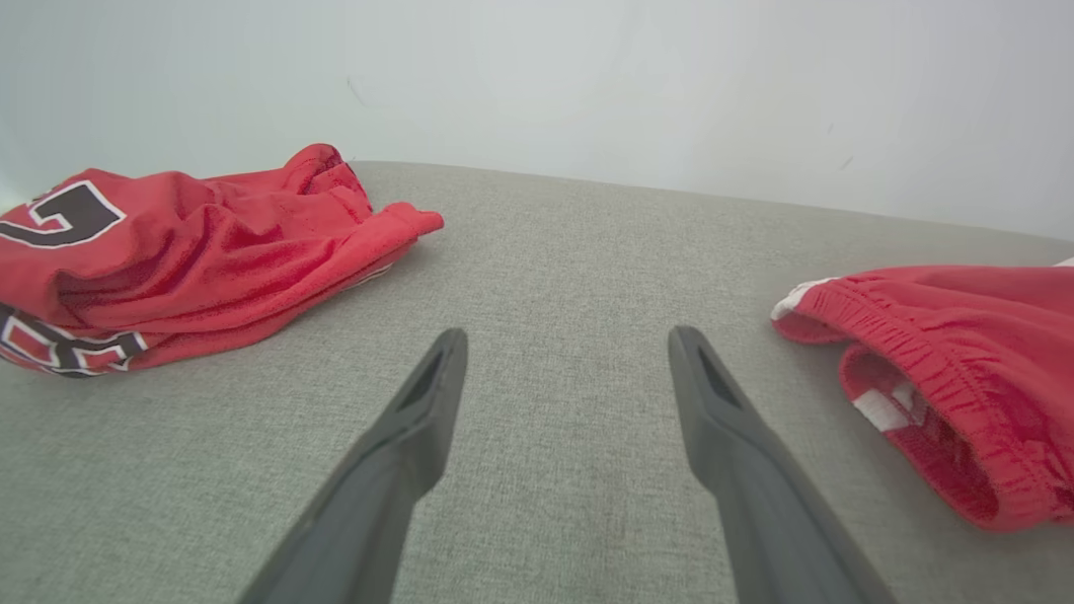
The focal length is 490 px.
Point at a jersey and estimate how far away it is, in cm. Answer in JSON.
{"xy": [175, 247], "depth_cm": 20.8}
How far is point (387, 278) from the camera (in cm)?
27.8
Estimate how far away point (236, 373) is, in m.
0.220
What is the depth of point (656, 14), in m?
0.498
